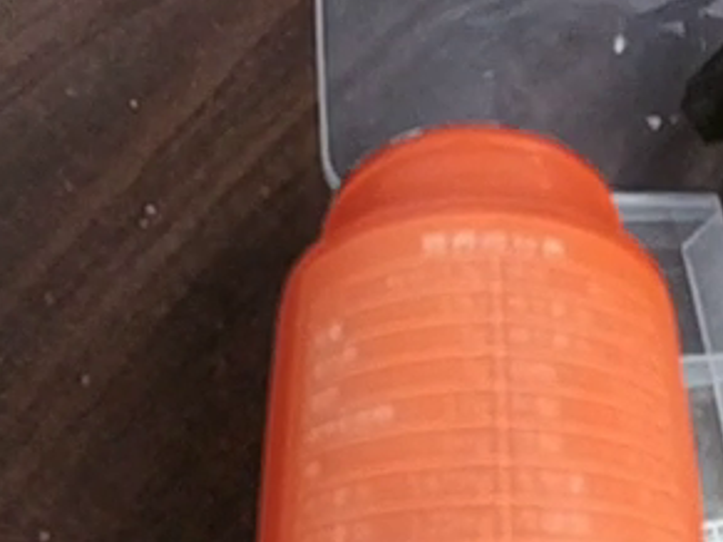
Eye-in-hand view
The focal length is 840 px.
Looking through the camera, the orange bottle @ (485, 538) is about 2.7 inches away.
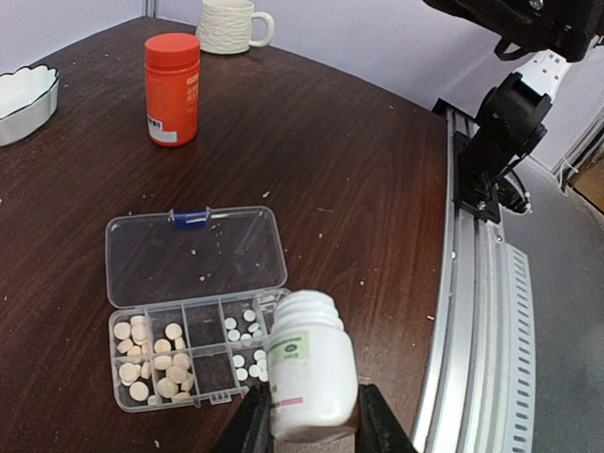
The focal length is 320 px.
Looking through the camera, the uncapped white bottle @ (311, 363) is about 3.4 inches away.
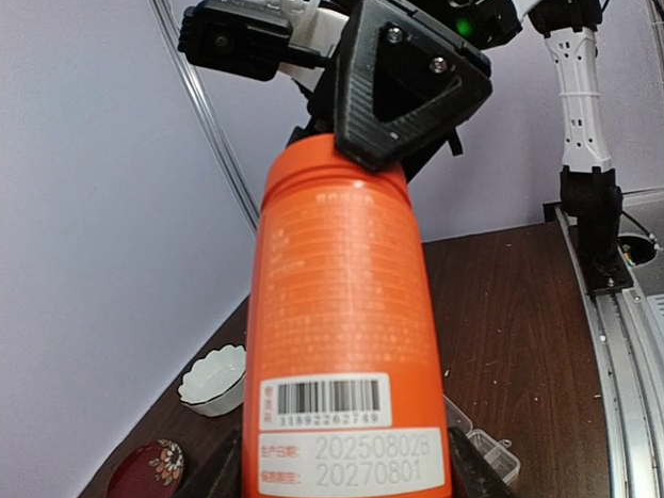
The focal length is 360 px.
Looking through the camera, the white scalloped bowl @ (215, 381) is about 21.9 inches away.
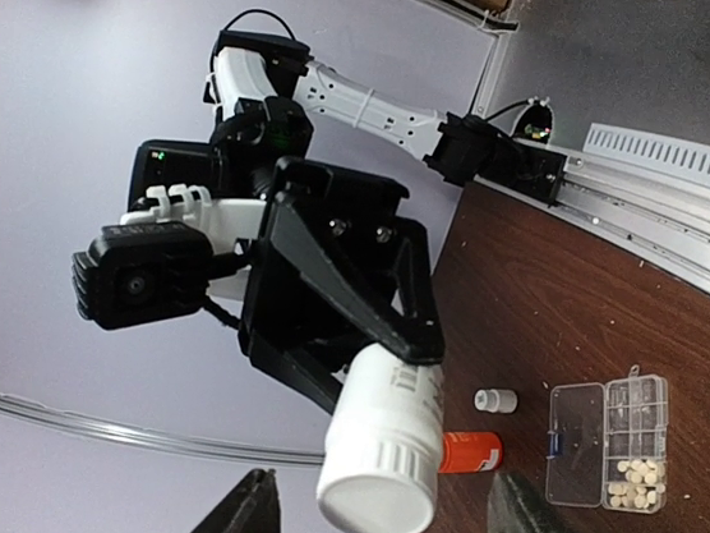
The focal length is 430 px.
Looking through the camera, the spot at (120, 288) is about 5.6 inches away.
